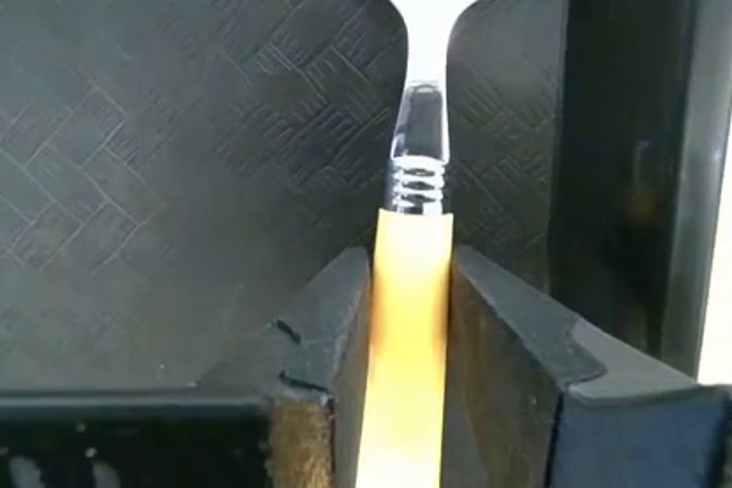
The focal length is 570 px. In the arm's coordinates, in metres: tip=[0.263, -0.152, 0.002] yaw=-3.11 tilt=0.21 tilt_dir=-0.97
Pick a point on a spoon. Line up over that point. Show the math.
Spoon: at (422, 64)
Going straight down, the gripper lands at: (414, 268)
Error right in the image ≈ 0.001 m
Error up in the image ≈ 0.038 m
Image right, in the arm's axes = (cos(yaw), sin(yaw)) = (cos(-3.11), sin(-3.11)) = (-1.000, -0.032)
Image up, in the arm's axes = (-sin(yaw), cos(yaw)) = (0.032, -1.000)
Move = error right × image right + error up × image up = 0.001 × (-1.000, -0.032) + 0.038 × (0.032, -1.000) = (0.000, -0.038) m
Target = tip + move = (0.263, -0.152) + (0.000, -0.038) = (0.263, -0.190) m
Length of the move = √(0.000² + (-0.038)²) = 0.038 m
Lined up before moving (within 0.02 m)? 0.038 ≥ 0.02, so no
